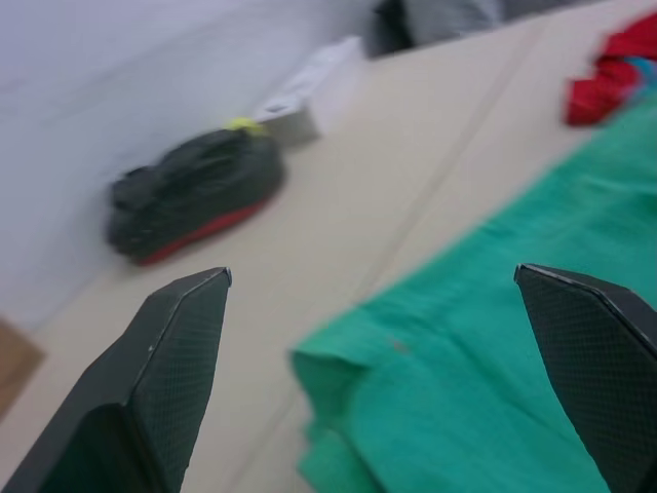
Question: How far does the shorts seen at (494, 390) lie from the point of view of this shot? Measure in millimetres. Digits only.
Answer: 172

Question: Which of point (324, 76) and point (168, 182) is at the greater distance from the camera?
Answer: point (324, 76)

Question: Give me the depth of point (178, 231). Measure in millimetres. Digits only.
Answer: 468

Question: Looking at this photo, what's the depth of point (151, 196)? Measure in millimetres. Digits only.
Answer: 470

